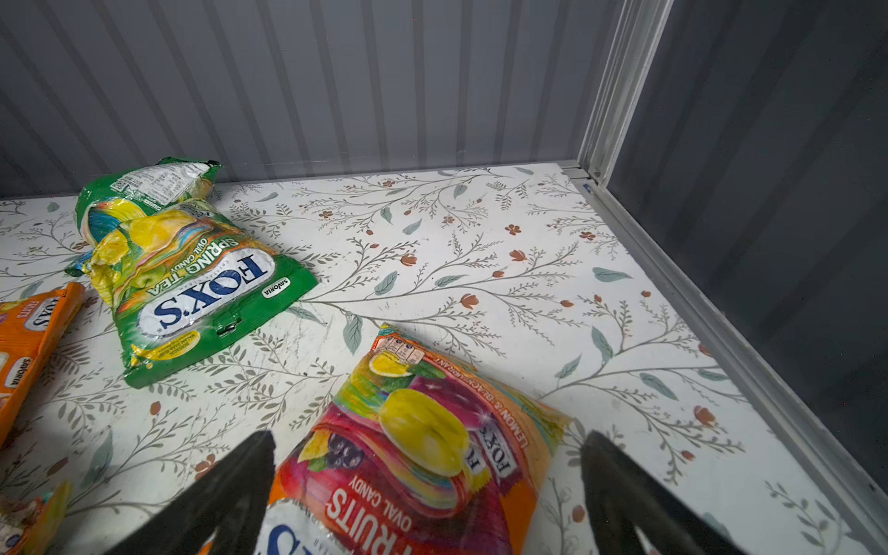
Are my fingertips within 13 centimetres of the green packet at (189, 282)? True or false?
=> False
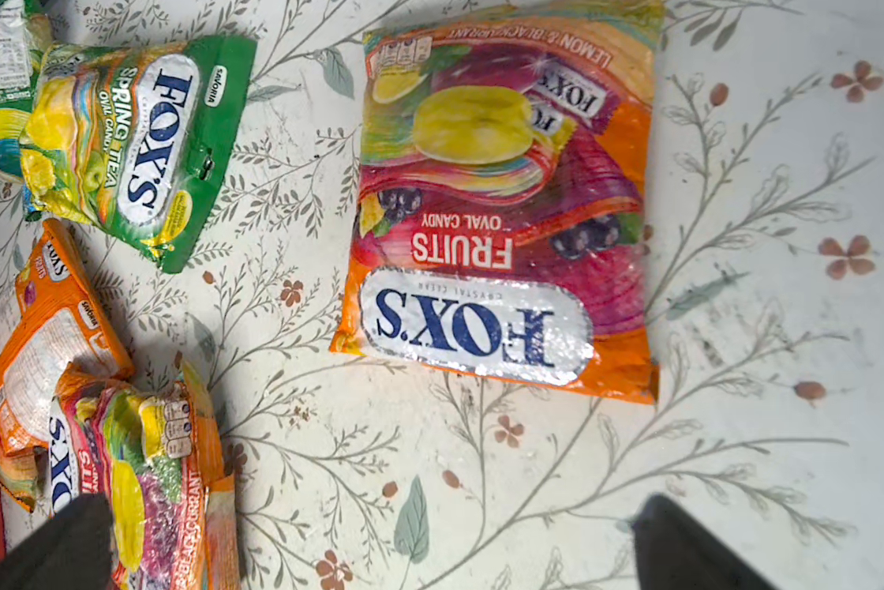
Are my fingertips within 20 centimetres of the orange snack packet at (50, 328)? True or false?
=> False
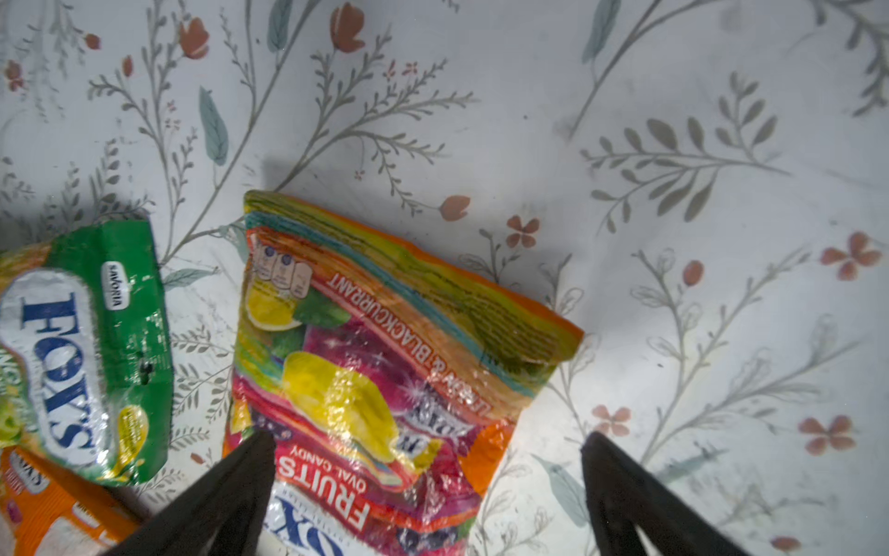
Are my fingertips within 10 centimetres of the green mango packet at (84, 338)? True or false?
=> False
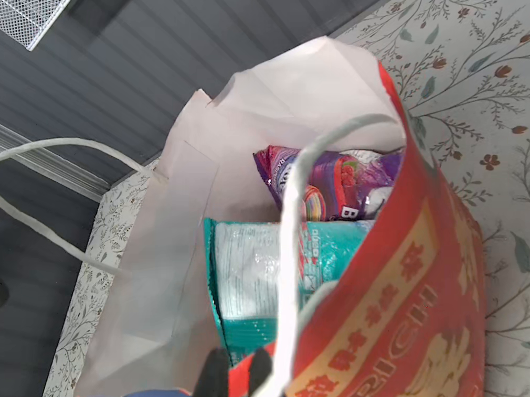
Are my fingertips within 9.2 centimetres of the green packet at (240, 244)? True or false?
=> False
